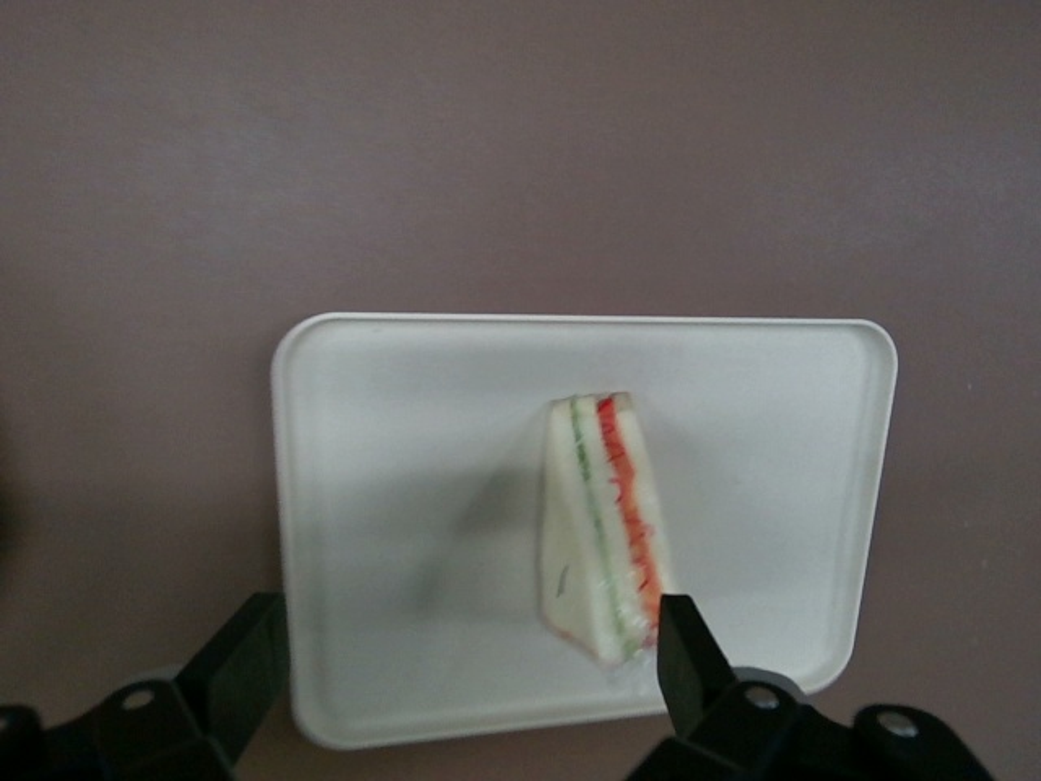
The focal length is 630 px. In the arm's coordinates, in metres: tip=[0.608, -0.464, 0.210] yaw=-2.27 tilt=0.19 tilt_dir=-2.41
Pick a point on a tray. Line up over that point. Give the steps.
Tray: pixel (410, 415)
Going straight down, the gripper lands at: (433, 424)
Gap right in the picture ≈ -0.012 m
Gap up in the picture ≈ 0.005 m
Picture right, in the arm's axes = (cos(yaw), sin(yaw)) = (cos(-2.27), sin(-2.27)) = (-0.644, -0.765)
Picture up, in the arm's axes = (-sin(yaw), cos(yaw)) = (0.765, -0.644)
Move = gap right × picture right + gap up × picture up = -0.012 × (-0.644, -0.765) + 0.005 × (0.765, -0.644) = (0.012, 0.006) m
New position = tip + move = (0.608, -0.464) + (0.012, 0.006) = (0.620, -0.458) m
Length of the move = √(0.012² + 0.006²) = 0.013 m
Lined up already (within 0.02 m)? 0.013 < 0.02, so yes
